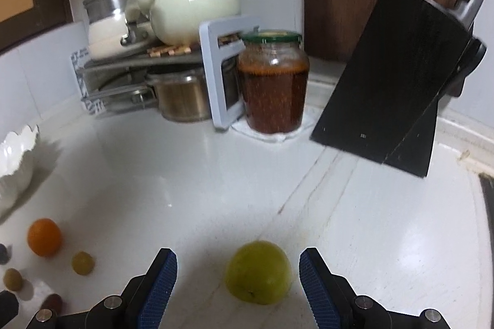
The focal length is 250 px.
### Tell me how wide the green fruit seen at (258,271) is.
It's about 4.6 cm across.

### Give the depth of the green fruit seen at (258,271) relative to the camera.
Looks like 15.8 cm.

